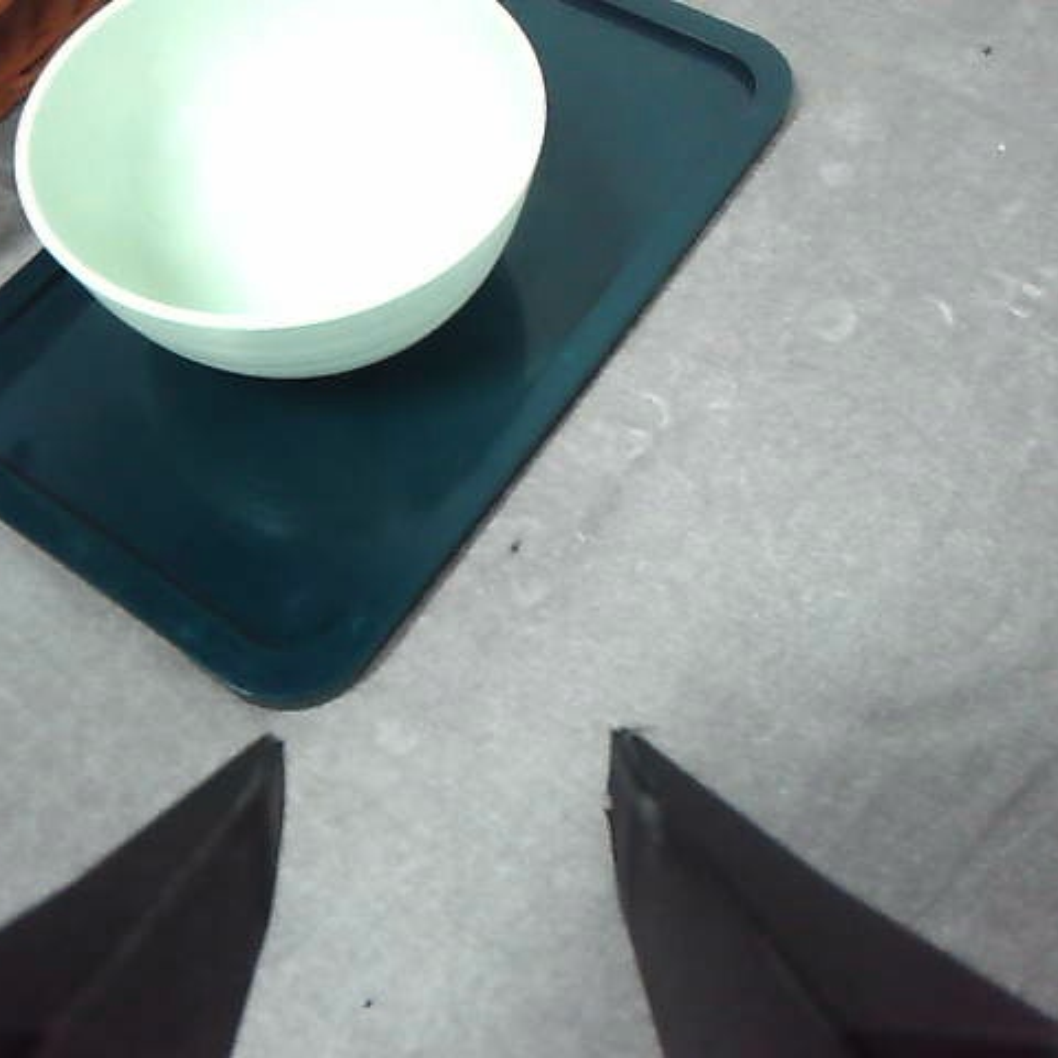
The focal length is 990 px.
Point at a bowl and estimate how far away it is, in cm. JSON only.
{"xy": [283, 186], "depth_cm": 30.6}
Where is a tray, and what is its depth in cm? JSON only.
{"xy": [263, 519], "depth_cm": 27.2}
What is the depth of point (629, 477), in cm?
27.5
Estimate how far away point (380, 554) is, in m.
0.265
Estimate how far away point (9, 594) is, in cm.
26.9
